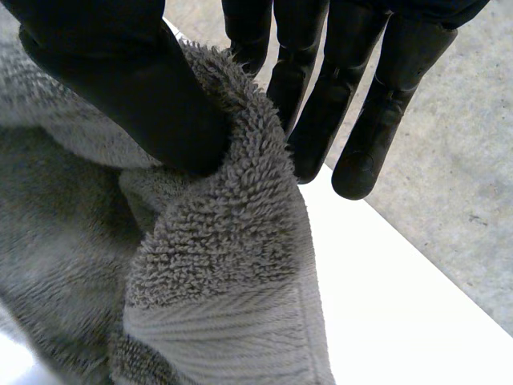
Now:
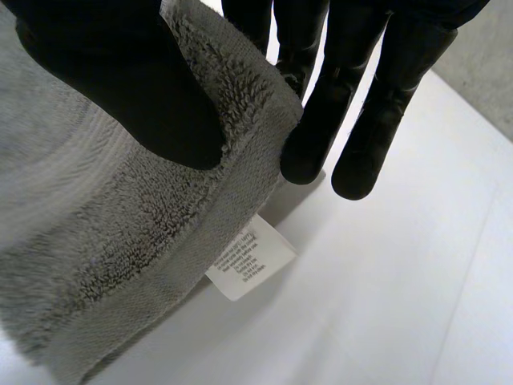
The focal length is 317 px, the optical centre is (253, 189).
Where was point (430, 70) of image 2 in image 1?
[393, 229]
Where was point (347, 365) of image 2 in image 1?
out of view
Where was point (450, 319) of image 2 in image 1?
out of view
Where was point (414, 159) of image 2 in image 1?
[413, 359]
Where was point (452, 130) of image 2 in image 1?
[430, 303]
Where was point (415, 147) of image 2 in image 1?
[409, 340]
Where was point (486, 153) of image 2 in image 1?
[465, 327]
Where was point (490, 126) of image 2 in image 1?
[456, 288]
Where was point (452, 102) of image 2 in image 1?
[420, 265]
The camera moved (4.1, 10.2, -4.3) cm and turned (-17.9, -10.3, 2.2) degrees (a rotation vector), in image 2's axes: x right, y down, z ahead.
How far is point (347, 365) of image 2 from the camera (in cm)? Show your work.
Same point in image 1: out of view, so can't triangulate
Estimated depth ≈ 20.4 cm
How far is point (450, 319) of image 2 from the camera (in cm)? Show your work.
Same point in image 1: out of view, so can't triangulate
Estimated depth ≈ 26.0 cm
